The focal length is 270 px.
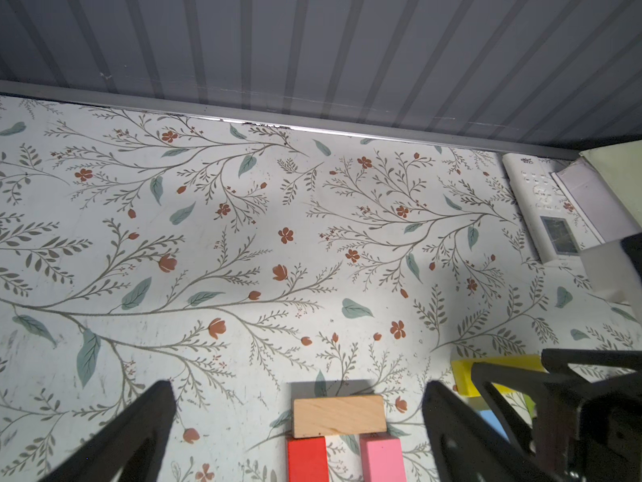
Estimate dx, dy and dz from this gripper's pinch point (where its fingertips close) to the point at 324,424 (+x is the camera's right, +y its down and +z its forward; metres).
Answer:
(0.010, 0.083, 0.116)

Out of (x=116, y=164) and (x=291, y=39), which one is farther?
(x=291, y=39)

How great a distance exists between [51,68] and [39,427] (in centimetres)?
36.3

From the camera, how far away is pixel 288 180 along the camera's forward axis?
1.032ft

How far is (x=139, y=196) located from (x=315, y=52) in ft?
0.827

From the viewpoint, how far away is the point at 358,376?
247mm

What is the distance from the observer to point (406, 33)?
31.5 cm

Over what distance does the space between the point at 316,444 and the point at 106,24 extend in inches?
16.84

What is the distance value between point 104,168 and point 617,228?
0.619 metres

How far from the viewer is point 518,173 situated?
15.54 inches

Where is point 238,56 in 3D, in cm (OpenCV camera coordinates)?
(-10.0, -20.5, 31.3)

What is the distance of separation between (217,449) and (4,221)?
0.265 meters

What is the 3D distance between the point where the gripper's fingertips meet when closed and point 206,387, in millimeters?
157

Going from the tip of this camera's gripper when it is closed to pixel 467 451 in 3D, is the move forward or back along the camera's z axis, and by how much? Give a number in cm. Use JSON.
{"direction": "back", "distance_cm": 2.0}

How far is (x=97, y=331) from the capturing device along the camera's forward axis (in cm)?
20.6

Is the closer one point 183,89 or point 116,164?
point 116,164

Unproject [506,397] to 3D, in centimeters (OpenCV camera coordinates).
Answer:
(17.5, 14.0, 27.5)

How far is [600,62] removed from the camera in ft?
1.232

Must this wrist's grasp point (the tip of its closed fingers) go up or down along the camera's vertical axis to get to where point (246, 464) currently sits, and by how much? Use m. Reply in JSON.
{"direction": "down", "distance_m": 0.107}

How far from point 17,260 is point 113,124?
160mm

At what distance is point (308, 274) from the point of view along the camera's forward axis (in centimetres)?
27.4

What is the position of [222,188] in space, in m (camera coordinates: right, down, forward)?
(-0.110, -0.054, 0.288)

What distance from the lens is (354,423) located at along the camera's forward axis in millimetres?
218

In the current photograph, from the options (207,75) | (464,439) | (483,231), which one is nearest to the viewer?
(464,439)

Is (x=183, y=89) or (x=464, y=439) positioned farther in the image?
(x=183, y=89)

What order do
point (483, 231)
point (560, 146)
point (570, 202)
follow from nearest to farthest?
point (483, 231), point (570, 202), point (560, 146)

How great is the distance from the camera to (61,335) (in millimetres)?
198
